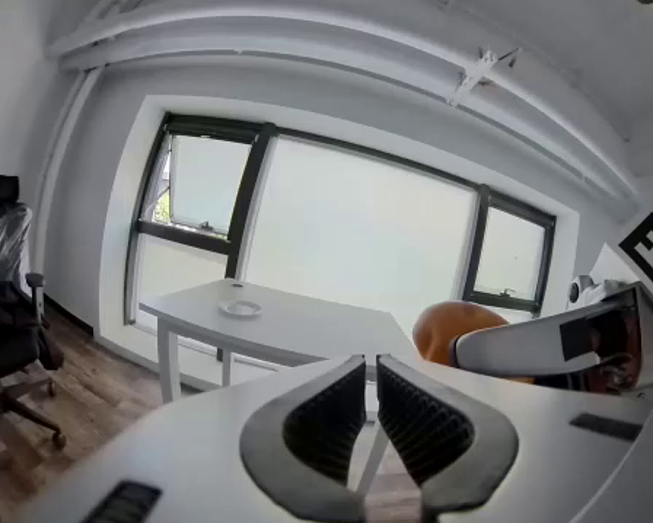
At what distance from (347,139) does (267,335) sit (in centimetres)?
130.6

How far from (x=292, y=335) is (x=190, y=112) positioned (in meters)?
1.807

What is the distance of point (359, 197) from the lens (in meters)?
1.486

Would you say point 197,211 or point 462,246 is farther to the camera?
point 197,211

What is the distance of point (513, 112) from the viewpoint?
77.4 cm

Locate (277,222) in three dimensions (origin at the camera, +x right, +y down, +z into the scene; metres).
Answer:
(-0.341, -0.269, 1.527)

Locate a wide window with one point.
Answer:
(344, 223)

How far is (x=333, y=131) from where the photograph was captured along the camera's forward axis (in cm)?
131.3

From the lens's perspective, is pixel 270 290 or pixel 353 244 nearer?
pixel 270 290

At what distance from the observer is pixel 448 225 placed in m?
1.467

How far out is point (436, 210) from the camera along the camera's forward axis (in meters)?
1.463

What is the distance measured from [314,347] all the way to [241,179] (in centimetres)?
125.8

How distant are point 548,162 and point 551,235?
749mm

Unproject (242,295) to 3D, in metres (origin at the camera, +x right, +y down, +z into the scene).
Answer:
(-0.370, 0.148, 0.972)

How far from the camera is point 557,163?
944mm

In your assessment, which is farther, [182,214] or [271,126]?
[182,214]

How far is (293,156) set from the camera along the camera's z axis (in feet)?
4.875

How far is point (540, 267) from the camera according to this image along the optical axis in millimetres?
1409
